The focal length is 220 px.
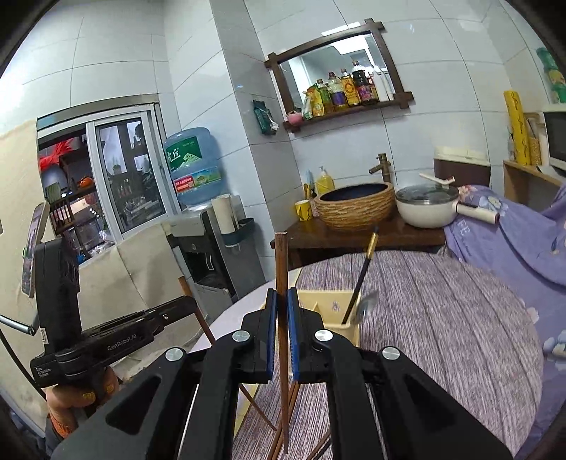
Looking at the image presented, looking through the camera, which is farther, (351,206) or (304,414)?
(351,206)

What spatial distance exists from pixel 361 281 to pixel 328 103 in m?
1.064

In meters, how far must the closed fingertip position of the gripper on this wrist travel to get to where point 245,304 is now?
0.505

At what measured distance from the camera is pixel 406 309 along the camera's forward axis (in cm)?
39.9

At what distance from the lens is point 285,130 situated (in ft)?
4.011

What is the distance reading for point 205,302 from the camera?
122.8cm

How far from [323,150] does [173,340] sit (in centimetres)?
141.3

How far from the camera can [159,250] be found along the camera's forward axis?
3.453ft

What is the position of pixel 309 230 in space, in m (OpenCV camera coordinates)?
(0.131, -0.035, 1.058)

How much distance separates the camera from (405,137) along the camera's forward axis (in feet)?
3.032

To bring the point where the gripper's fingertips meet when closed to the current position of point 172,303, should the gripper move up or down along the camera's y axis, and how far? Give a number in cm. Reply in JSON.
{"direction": "down", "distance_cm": 2.2}

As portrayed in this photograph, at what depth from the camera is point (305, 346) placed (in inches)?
2.89

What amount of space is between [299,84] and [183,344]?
1.706m

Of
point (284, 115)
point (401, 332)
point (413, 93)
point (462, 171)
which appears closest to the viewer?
point (401, 332)

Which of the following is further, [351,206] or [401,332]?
[351,206]

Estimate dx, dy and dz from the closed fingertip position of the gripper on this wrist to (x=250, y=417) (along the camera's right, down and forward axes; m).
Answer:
(-0.055, 0.258, 0.136)

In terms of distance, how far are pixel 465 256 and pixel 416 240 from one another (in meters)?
0.204

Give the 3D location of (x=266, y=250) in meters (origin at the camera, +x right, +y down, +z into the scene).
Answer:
(-0.088, 0.069, 1.193)

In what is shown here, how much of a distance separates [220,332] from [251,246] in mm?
722

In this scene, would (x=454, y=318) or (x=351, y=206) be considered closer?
(x=454, y=318)

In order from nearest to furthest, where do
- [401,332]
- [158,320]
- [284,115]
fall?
[158,320] → [401,332] → [284,115]

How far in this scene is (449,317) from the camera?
321 mm

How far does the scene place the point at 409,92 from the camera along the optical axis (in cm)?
76.8

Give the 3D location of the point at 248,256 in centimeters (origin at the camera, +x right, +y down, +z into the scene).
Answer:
(-18.9, 10.1, 117.5)

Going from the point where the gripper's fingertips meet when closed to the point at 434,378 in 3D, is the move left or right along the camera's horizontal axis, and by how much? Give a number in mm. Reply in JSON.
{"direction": "right", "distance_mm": 238}

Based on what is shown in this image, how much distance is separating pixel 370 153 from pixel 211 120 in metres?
0.883

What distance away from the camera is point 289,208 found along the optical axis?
1228 mm
